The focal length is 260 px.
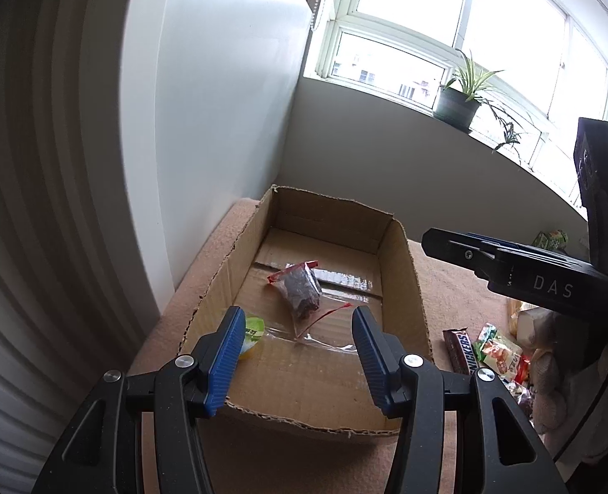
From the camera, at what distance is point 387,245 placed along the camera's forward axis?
315mm

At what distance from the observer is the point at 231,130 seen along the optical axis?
0.293 meters

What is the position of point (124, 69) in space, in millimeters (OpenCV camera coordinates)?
(-90, -89, 81)

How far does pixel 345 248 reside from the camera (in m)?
0.337

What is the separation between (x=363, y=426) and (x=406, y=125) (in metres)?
0.734

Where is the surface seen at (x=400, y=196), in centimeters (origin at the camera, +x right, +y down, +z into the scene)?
(31.2, -16.1, 78.1)

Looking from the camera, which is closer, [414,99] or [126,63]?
[126,63]

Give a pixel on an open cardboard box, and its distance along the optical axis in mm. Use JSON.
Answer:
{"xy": [404, 285], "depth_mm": 239}

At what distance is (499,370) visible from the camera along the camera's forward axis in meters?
0.217

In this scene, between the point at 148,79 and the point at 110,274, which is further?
the point at 110,274

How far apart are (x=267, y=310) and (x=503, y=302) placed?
1.239 ft

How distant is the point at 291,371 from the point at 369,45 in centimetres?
151.6

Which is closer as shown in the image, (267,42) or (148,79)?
(148,79)

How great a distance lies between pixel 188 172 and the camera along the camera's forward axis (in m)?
0.215

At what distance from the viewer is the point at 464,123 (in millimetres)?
617

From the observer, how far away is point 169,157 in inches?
6.81

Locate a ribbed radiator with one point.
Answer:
(33, 218)

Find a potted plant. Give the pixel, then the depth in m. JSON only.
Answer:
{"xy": [458, 105], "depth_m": 0.579}

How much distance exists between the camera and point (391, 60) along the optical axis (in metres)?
1.081

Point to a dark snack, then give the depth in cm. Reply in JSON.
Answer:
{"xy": [301, 291], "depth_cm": 23.4}

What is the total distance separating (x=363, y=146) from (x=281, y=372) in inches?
26.76

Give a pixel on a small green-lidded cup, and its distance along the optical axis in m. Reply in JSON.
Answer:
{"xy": [253, 335], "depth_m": 0.188}
